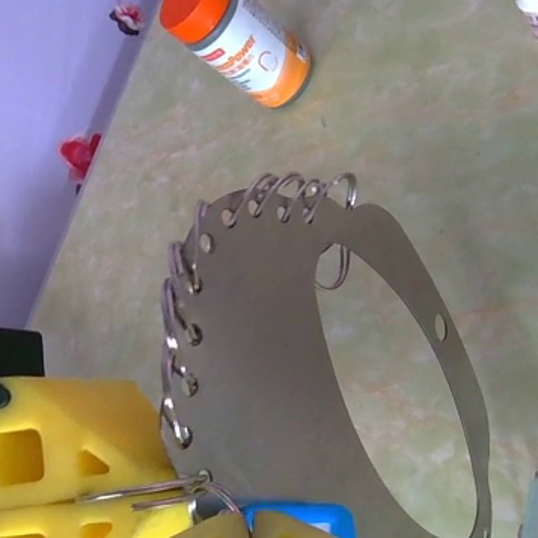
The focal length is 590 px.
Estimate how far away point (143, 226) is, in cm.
54.0
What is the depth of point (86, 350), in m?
0.548
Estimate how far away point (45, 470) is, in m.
0.107
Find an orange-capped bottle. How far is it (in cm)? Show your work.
Pixel: (208, 11)
Endpoints: (211, 65), (261, 7)
Size in pixels = sqrt((261 - 211)^2 + (65 - 7)^2) = 77 px
True size ≈ 5.1 cm
Distance = focal length * true size / size in pixels = 590 * 5.1 / 77 = 39.1 cm
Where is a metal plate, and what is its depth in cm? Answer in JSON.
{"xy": [264, 413], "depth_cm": 12.1}
